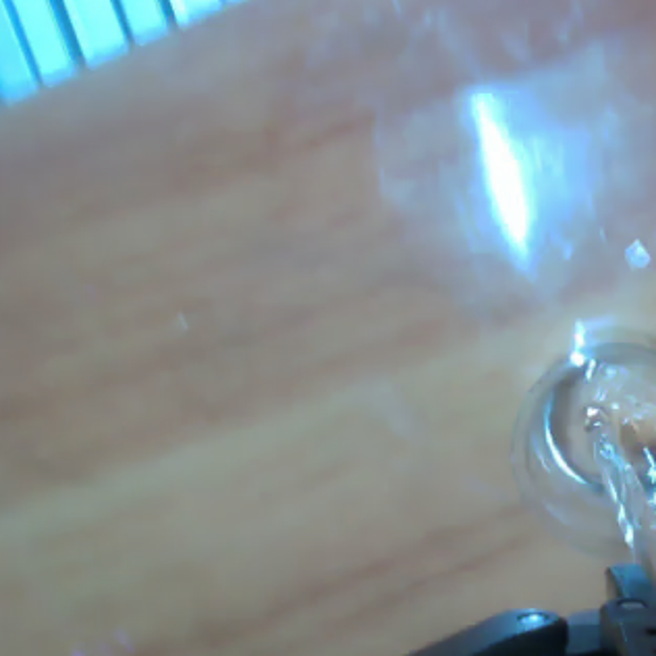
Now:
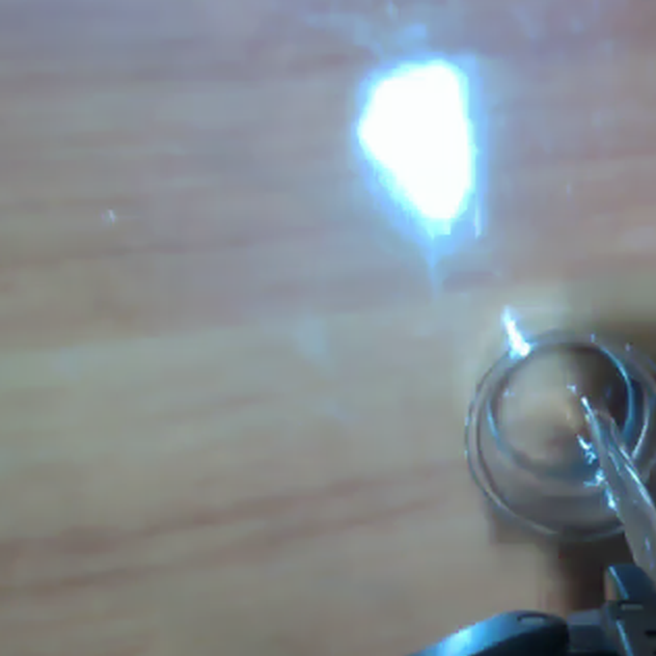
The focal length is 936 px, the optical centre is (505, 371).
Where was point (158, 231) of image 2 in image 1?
[225, 323]
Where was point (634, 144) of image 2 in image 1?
[649, 142]
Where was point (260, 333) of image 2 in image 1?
[333, 398]
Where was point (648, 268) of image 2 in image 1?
out of view
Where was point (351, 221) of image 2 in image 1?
[394, 276]
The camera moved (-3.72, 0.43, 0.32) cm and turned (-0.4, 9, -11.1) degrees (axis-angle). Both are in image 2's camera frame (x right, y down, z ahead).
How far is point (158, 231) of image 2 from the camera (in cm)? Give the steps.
In image 1: (225, 323)
Lens distortion: small
Corrected for the turn = (225, 323) rotated by (0.4, -9, 11.1) degrees = (73, 242)
Parallax in x = 73 - 158 = -85 px
Pixels from centre = 73 - 505 = -432 px
Depth = (focal length * move right - pixels from centre * move ahead) / parallax = (936 * (-3.72) - (-432) * 0.32) / (-85) = (-3481.92 - (-138.24)) / (-85) = -3343.68 / (-85) = 39.3 cm
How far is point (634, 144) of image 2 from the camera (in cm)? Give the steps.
In image 1: (649, 142)
Lens distortion: small
Corrected for the turn = (649, 142) rotated by (0.4, -9, 11.1) degrees = (543, 156)
Parallax in x = 543 - 634 = -91 px
Pixels from centre = 543 - 505 = 38 px
Depth = (focal length * move right - pixels from centre * move ahead) / parallax = (936 * (-3.72) - 38 * 0.32) / (-91) = (-3481.92 - 12.16) / (-91) = -3494.08 / (-91) = 38.4 cm
